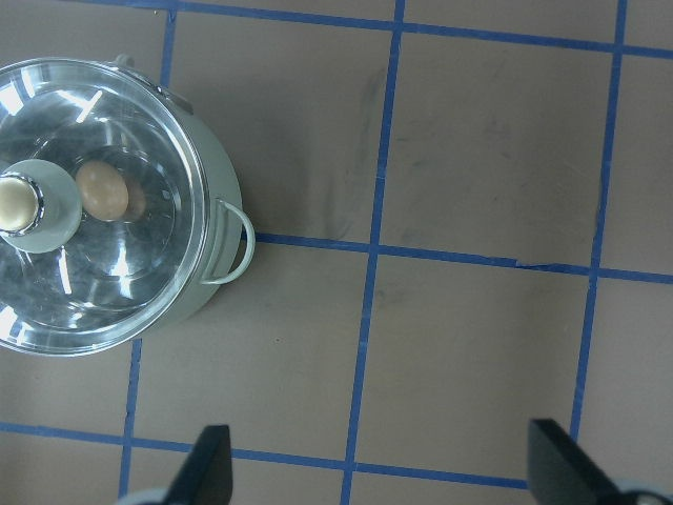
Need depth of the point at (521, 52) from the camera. 513 millimetres
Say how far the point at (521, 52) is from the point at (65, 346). 520 millimetres
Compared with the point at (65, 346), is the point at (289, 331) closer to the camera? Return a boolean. false
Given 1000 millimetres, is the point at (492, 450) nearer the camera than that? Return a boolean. true
